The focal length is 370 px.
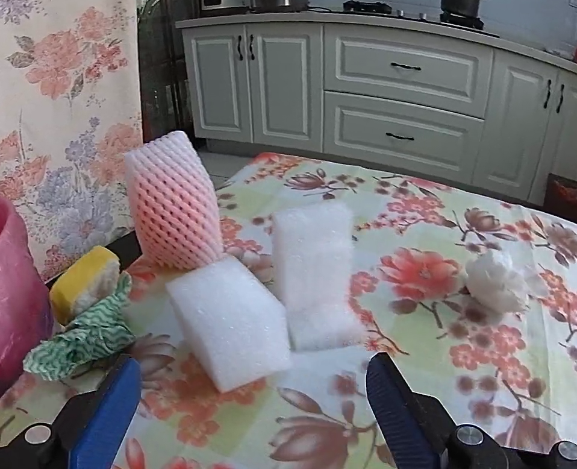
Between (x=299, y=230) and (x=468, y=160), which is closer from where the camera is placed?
(x=299, y=230)

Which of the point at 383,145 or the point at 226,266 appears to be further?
the point at 383,145

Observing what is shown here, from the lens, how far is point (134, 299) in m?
0.296

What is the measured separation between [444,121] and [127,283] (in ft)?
5.054

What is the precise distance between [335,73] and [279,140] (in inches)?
18.42

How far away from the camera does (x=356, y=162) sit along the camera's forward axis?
1754 mm

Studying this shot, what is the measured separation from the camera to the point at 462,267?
325 mm

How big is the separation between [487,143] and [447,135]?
188mm

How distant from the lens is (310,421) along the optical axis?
20.9 centimetres

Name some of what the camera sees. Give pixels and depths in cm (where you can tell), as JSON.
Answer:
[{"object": "upright pink foam net", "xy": [175, 205]}, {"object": "green patterned cloth", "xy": [87, 339], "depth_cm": 22.6}, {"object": "crumpled white wad", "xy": [498, 282], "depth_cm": 25.7}, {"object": "small red floor bin", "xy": [573, 197]}, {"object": "yellow sponge", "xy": [85, 284], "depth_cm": 24.6}]

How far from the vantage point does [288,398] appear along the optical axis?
0.223 m

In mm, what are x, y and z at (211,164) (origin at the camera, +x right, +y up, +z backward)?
(-408, 380, -1958)

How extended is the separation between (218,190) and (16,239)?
243 mm

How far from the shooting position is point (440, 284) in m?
0.308

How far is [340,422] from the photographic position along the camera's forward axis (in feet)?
0.679

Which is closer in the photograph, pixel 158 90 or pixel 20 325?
pixel 20 325

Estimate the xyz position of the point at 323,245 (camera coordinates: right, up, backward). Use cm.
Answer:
(2.3, -0.7, -24.9)

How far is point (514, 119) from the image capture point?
4.326 feet
